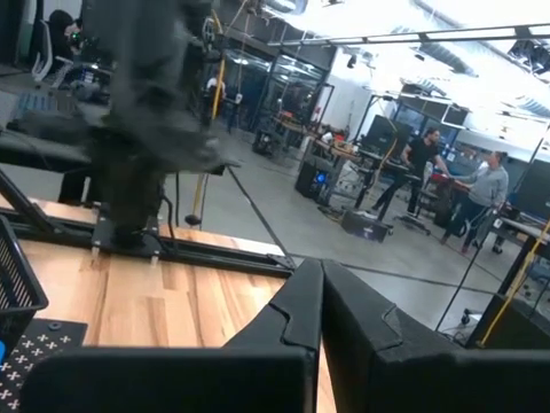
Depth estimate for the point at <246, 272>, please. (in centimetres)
Roughly 83.5 cm
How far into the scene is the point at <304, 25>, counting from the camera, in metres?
Roughly 5.335 m
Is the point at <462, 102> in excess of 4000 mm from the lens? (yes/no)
Yes
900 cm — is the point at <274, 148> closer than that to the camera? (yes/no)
Yes
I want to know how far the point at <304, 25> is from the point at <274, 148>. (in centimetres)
Roughly 180.3 cm
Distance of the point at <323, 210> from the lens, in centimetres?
Roughly 497.3 cm
